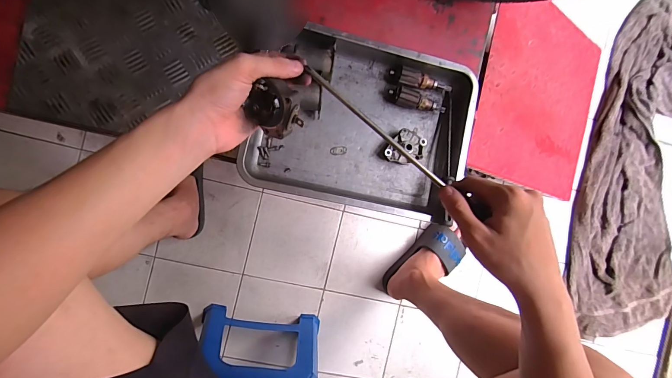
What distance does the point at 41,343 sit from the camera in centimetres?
25.3

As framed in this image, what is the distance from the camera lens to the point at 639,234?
0.921 metres

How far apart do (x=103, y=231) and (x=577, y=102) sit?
1033mm

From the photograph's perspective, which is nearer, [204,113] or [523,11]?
[204,113]

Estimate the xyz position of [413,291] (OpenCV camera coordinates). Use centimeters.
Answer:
(16.7, 22.4, 70.6)

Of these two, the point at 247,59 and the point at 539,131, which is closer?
the point at 247,59

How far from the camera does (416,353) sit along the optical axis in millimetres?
845

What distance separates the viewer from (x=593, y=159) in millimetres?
884

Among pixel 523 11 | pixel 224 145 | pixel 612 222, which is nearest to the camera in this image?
pixel 224 145

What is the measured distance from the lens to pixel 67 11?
514mm

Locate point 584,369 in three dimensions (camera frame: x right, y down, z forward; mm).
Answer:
(205, 150, 273)

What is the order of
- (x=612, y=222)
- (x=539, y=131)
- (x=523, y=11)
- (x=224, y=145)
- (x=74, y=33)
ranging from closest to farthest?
(x=224, y=145) < (x=74, y=33) < (x=523, y=11) < (x=539, y=131) < (x=612, y=222)

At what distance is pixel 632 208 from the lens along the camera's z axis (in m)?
0.912

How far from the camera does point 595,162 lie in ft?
2.891

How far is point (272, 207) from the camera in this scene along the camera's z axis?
0.761 m

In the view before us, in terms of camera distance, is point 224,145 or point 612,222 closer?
point 224,145

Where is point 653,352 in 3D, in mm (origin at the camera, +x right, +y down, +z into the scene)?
(931, 483, 977)

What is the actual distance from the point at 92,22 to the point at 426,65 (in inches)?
22.52

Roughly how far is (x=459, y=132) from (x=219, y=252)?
0.580m

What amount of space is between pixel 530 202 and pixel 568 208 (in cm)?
75.3

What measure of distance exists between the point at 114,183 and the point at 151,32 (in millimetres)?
433

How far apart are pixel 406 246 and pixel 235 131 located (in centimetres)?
61.4

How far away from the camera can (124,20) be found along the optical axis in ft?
1.752
